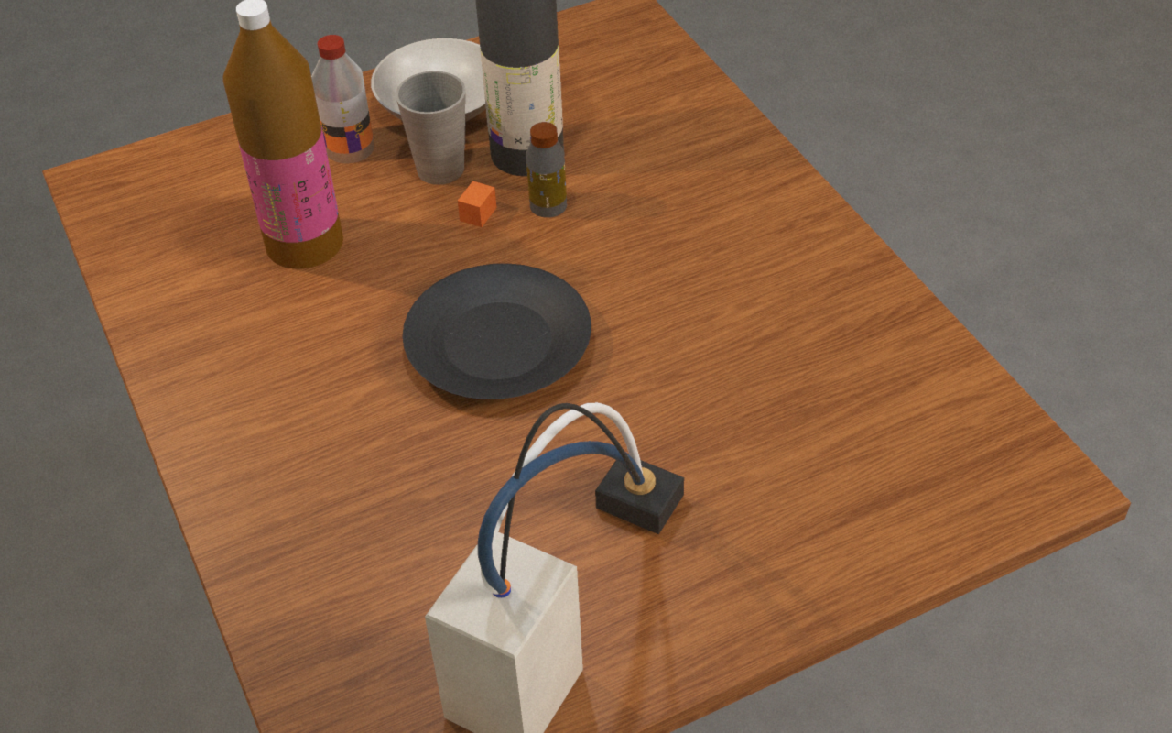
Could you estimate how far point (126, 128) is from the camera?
326.2 centimetres

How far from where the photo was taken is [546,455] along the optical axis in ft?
3.836

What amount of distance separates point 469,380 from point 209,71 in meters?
2.104

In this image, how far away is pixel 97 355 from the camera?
9.194 ft

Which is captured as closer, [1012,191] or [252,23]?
[252,23]

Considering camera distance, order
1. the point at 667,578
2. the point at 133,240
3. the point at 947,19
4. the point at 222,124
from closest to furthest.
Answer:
the point at 667,578, the point at 133,240, the point at 222,124, the point at 947,19

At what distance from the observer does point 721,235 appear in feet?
5.545

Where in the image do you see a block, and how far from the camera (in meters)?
(477,203), 1.693 meters

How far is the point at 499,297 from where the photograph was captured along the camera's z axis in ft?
5.332

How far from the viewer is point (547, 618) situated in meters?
1.179

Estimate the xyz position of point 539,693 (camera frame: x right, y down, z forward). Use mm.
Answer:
(-38, 266, 1227)

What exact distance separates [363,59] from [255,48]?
1.969m

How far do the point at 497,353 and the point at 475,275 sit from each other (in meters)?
0.108

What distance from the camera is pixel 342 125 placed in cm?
175.4

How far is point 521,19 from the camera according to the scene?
63.45 inches

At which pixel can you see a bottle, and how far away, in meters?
(281,143), 1.545 meters

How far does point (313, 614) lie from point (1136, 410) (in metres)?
1.763

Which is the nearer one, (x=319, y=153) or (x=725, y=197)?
(x=319, y=153)

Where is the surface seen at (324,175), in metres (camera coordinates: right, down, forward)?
(-0.280, -0.205, 1.614)
